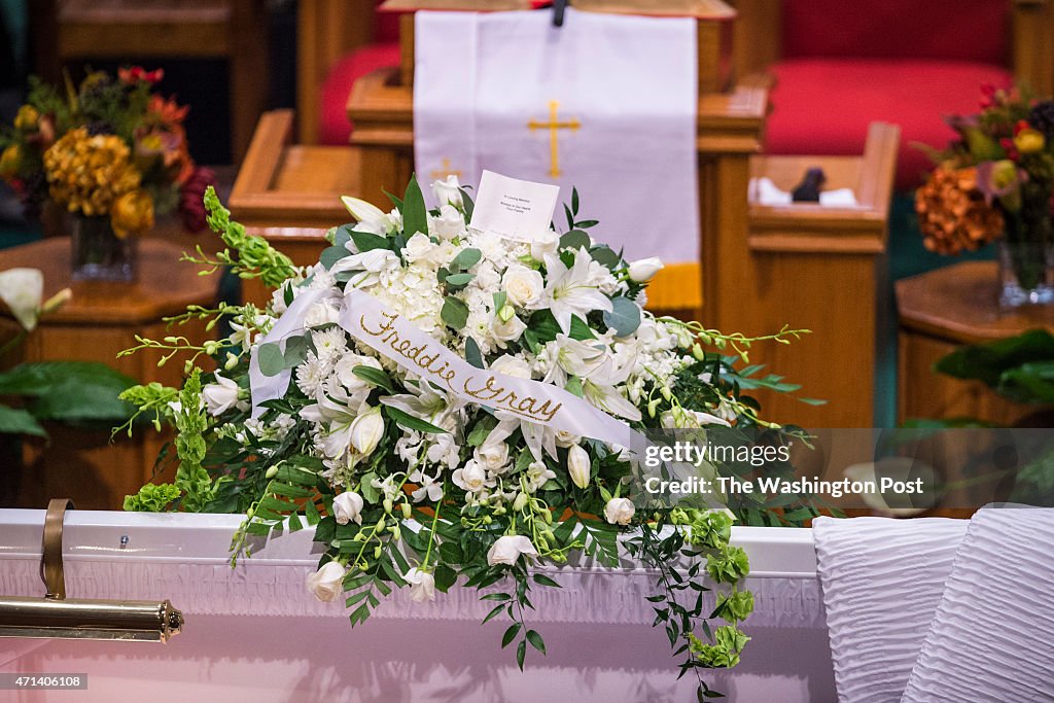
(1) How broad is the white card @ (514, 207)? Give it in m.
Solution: Approximately 0.109 metres.
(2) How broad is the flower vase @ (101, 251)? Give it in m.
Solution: Approximately 0.126 metres.
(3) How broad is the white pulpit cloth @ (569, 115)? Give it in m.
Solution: Approximately 0.413 metres.
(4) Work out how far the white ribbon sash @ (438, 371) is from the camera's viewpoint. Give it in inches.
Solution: Approximately 99.7 inches.
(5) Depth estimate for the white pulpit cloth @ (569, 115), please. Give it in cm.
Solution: Approximately 369.6 centimetres.
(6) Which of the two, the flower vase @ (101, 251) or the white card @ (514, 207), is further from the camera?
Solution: The flower vase.
